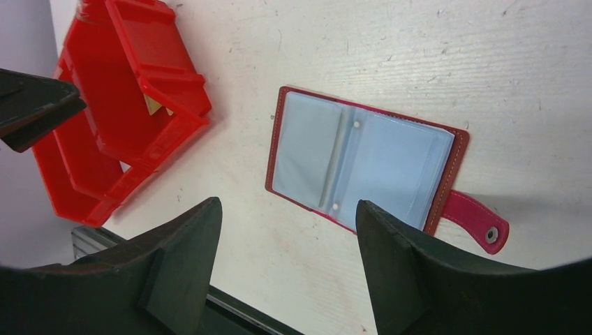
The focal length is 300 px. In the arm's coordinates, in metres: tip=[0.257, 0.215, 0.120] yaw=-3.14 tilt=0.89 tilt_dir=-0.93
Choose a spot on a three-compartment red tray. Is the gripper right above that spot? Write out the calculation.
Three-compartment red tray: pixel (87, 179)
Going straight down, the gripper lands at: (371, 169)
Gap right in the image: about -0.391 m
Gap up in the image: about -0.053 m
Image right, in the arm's axes = (cos(yaw), sin(yaw)) = (cos(-3.14), sin(-3.14)) = (-1.000, -0.002)
Image up, in the arm's axes = (-sin(yaw), cos(yaw)) = (0.002, -1.000)
Move = gap right * image right + gap up * image up = -0.391 * (-1.000, -0.002) + (-0.053) * (0.002, -1.000) = (0.391, 0.054) m
Goal = tip + move = (0.257, 0.215) + (0.391, 0.054) = (0.648, 0.269) m
Distance to move = sqrt(0.391^2 + 0.054^2) = 0.395 m
Lined up (within 0.02 m)? 0.395 >= 0.02, so no
